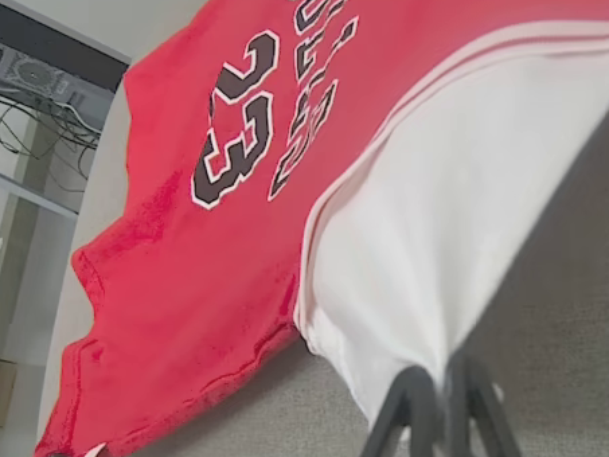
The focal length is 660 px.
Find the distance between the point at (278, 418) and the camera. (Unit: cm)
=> 30.4 cm
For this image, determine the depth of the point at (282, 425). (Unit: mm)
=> 301 mm
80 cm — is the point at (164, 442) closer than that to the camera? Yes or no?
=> yes
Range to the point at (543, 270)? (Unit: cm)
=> 19.6 cm
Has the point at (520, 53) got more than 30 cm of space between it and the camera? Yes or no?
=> no
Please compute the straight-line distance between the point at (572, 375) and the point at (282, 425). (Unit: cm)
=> 15.8 cm
